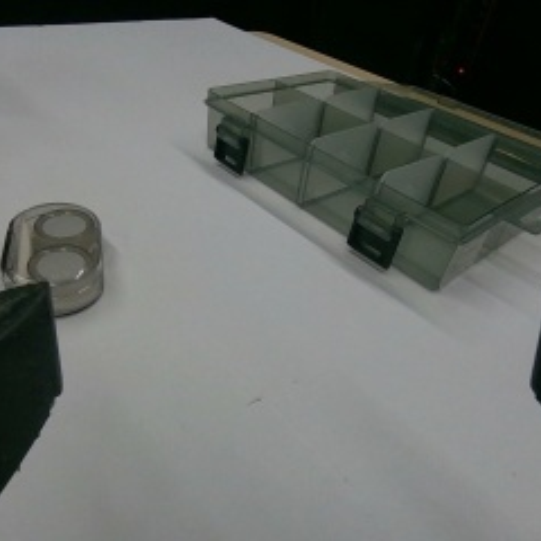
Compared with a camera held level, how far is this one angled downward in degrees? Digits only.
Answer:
37
